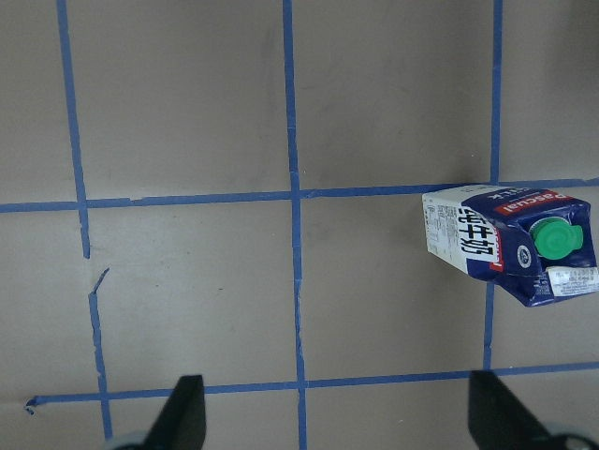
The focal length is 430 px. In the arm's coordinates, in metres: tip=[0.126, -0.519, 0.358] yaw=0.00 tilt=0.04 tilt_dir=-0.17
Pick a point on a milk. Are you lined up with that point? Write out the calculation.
Milk: pixel (510, 246)
Spot straight below the gripper: (301, 243)
Gap right in the image: about 0.168 m
Gap up in the image: about 0.018 m
Image right, in the arm's axes = (cos(yaw), sin(yaw)) = (cos(0.00), sin(0.00)) = (1.000, 0.000)
Image up, in the arm's axes = (-sin(yaw), cos(yaw)) = (0.000, 1.000)
Move = gap right * image right + gap up * image up = 0.168 * (1.000, 0.000) + 0.018 * (0.000, 1.000) = (0.168, 0.018) m
Target = tip + move = (0.126, -0.519) + (0.168, 0.018) = (0.294, -0.501) m
Distance to move = sqrt(0.168^2 + 0.018^2) = 0.169 m
Lined up (within 0.02 m)? 0.169 >= 0.02, so no
